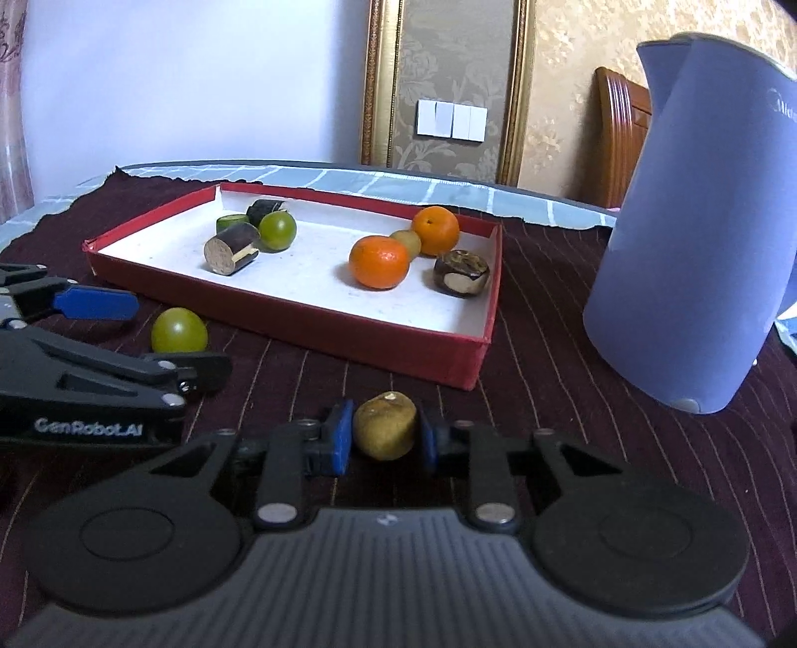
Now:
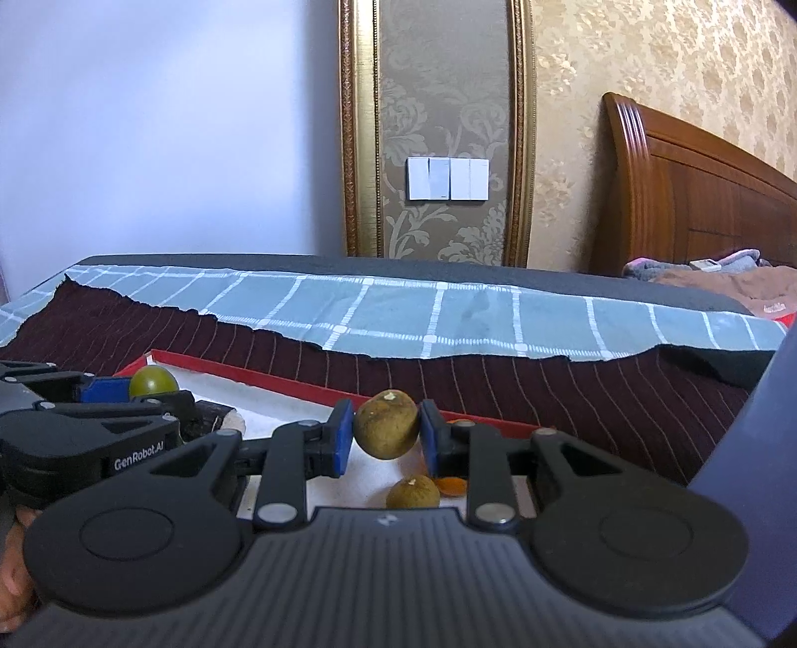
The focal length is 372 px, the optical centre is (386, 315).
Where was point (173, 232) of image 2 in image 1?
[206, 149]
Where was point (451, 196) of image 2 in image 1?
[453, 135]
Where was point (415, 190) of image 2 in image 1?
[423, 127]
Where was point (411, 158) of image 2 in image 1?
[421, 100]
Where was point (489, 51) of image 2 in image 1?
[496, 21]
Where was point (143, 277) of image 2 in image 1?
[188, 171]
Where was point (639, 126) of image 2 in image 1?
[625, 98]
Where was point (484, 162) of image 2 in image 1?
[483, 111]
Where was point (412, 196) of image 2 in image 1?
[420, 131]
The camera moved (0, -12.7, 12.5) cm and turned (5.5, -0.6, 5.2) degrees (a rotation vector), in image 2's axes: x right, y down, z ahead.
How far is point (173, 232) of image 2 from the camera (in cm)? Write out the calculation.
Same point in image 1: (206, 149)
Lens distortion: too large to triangulate
Estimated depth ≈ 82.0 cm
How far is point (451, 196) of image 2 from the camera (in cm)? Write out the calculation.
Same point in image 1: (453, 135)
Lens distortion: too large to triangulate
Estimated depth ≈ 74.3 cm
